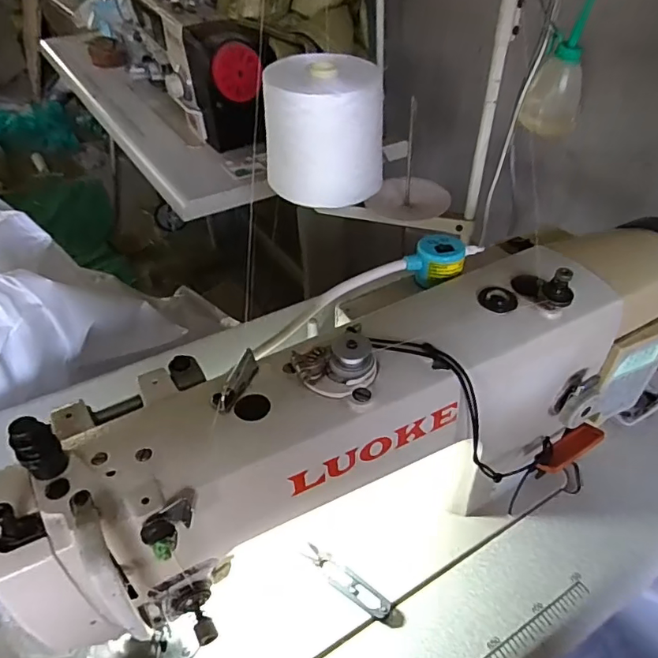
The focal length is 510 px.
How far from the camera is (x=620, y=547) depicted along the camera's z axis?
1.498 ft

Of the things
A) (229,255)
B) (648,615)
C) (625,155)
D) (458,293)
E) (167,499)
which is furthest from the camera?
(229,255)

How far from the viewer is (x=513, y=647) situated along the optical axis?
0.390 metres

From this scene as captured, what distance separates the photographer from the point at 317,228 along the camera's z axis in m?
1.384

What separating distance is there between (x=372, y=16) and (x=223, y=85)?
12.92 inches

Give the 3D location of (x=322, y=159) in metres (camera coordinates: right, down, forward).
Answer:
(-0.006, -0.223, 0.714)

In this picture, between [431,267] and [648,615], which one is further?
[648,615]

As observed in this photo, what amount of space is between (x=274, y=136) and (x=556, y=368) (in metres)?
0.520

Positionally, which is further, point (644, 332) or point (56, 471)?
point (644, 332)

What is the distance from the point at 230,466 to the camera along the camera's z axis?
279 mm

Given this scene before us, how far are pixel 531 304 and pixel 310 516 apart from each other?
11.32 inches

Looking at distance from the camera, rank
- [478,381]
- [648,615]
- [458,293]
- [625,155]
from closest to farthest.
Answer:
[478,381], [458,293], [648,615], [625,155]

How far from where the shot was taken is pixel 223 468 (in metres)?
0.278

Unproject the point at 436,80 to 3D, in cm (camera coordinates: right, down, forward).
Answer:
(23.3, -52.2, 113.1)

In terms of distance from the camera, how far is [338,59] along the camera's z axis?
0.733 metres

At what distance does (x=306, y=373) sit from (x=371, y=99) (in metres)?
0.503

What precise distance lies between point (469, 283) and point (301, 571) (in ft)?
0.959

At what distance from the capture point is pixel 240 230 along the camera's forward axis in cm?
227.2

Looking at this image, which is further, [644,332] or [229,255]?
[229,255]

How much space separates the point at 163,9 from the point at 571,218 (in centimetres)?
92.2

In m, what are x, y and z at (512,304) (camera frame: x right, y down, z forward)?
(0.139, -0.017, 0.379)

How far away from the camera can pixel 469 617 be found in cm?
41.2

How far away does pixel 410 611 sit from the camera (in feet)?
1.369
